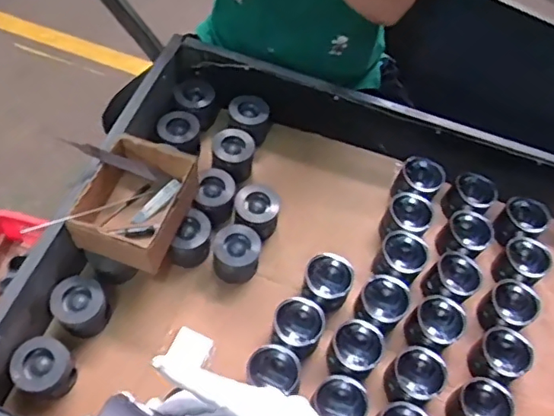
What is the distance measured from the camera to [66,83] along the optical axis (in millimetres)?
1945

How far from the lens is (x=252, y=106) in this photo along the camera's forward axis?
116.4 centimetres

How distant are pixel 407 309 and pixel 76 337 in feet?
1.850

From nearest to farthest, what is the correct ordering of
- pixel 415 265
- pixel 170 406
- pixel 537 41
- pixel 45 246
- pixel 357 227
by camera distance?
1. pixel 170 406
2. pixel 45 246
3. pixel 415 265
4. pixel 357 227
5. pixel 537 41

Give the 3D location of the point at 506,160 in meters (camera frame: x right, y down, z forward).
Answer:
(0.441, -0.091, 1.081)

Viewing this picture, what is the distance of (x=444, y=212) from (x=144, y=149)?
60.0cm

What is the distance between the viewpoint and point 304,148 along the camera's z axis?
3.901 feet

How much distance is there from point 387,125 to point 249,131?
275mm

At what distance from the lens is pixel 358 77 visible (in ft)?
4.048

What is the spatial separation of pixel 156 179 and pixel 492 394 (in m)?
0.664

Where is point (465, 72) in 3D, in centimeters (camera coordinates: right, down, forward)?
(51.5, -37.0, 154.0)

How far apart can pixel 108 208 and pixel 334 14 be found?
0.542 metres

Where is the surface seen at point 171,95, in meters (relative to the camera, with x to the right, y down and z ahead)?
(-0.212, -0.226, 1.127)

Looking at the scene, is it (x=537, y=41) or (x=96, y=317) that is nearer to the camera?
(x=96, y=317)

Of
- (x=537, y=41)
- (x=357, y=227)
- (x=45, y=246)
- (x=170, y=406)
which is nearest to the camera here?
(x=170, y=406)

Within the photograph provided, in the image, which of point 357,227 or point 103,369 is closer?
point 103,369

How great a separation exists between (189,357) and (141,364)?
0.081 m

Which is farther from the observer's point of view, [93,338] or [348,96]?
[348,96]

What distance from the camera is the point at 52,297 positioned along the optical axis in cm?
91.2

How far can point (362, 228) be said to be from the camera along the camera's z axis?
1.127 m

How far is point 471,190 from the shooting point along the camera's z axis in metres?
1.114

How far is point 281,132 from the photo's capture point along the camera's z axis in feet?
3.931

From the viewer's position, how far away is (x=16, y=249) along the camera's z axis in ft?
4.822
